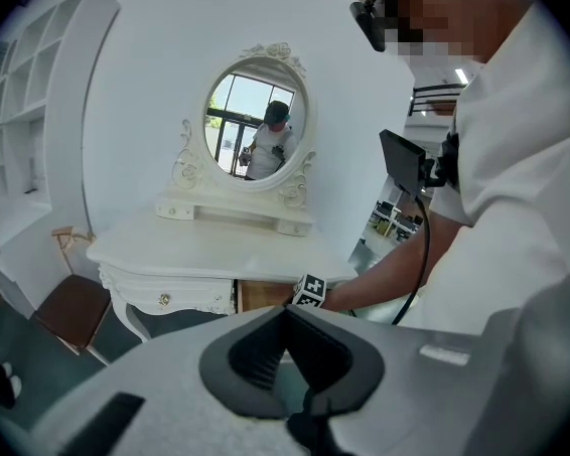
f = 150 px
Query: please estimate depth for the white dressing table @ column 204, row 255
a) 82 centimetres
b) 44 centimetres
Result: b) 44 centimetres
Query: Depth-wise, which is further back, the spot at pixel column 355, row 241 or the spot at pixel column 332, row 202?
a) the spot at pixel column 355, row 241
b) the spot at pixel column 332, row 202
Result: a) the spot at pixel column 355, row 241
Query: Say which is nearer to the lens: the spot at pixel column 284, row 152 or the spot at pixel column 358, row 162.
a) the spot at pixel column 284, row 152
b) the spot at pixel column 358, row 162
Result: a) the spot at pixel column 284, row 152
